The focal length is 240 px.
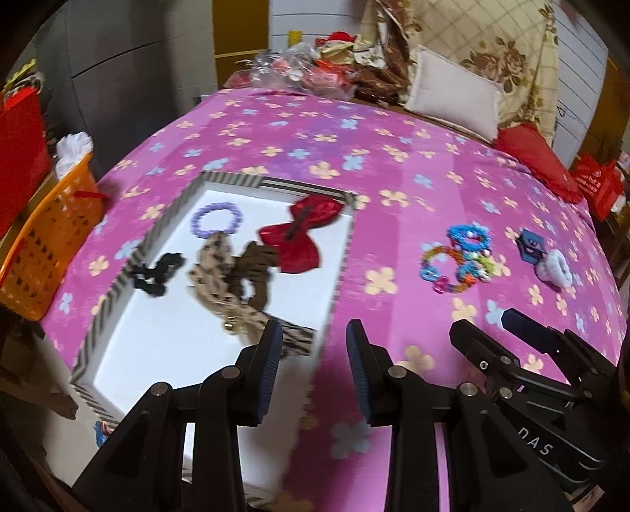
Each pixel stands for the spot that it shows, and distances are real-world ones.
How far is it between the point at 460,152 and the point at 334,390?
1.798ft

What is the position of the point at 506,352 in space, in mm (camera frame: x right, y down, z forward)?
(101, 46, 92)

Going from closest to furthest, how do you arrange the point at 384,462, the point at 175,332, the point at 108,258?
the point at 384,462 < the point at 175,332 < the point at 108,258

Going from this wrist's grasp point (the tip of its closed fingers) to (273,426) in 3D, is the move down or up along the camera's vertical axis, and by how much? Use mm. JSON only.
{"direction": "down", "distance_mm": 100}

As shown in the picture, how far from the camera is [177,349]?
0.195 meters

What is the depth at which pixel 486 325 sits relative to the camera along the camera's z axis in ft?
0.739

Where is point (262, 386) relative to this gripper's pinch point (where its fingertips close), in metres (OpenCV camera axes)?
(-0.018, 0.008, -0.055)

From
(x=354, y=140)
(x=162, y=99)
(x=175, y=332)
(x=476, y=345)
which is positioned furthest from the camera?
(x=162, y=99)

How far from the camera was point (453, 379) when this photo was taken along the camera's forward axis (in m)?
0.191

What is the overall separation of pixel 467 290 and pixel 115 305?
0.410 m

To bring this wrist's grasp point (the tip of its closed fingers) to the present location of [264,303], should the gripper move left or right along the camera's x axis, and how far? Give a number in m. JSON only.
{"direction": "left", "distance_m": 0.048}

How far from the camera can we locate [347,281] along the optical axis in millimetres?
253

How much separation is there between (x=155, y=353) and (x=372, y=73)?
1.013 meters

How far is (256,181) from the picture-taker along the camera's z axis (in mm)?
302

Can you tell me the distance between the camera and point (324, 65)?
70.0cm

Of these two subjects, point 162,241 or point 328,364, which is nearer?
point 328,364

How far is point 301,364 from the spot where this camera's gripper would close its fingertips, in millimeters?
89

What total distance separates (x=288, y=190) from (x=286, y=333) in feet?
0.610

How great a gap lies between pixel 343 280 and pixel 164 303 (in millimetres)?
195

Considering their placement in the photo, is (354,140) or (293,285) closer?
(293,285)

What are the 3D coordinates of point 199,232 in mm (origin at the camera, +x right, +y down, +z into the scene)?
(-144, -40, 274)

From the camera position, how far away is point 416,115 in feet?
2.367

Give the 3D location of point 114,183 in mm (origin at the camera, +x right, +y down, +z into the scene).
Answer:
(-425, -171, 358)

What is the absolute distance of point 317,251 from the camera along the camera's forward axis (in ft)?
0.863

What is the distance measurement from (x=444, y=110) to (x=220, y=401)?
1.009 metres

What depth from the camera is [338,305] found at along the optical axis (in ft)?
0.778

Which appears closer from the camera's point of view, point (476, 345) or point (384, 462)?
point (476, 345)
